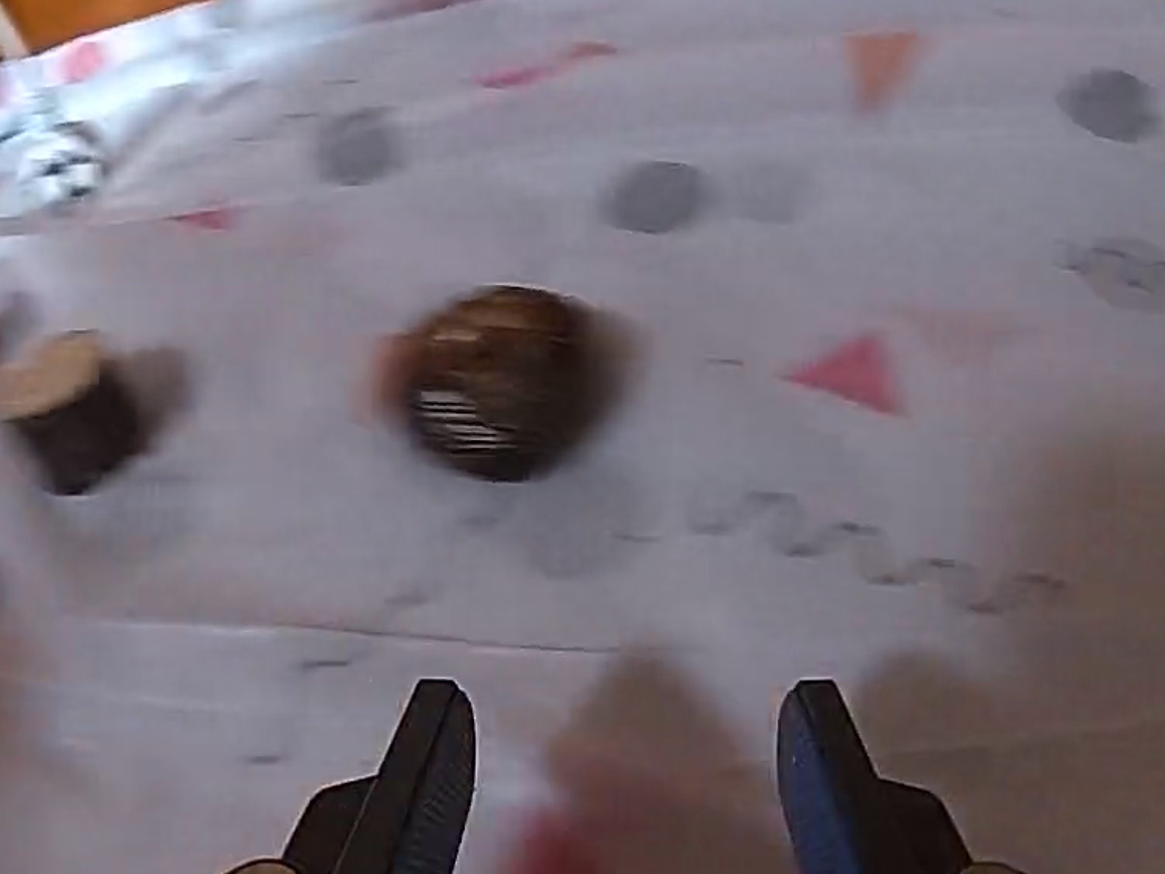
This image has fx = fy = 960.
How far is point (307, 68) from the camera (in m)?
0.365
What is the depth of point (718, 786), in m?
0.141
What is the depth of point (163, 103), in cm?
39.0
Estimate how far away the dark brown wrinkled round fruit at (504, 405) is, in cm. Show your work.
Physical size ≈ 4.1 cm
Opposite edges: (504, 287), (504, 481)
Size in pixels = 481 - 287 = 194 px
Depth = focal length * physical size / size in pixels = 960 * 4.1 / 194 = 20.3 cm
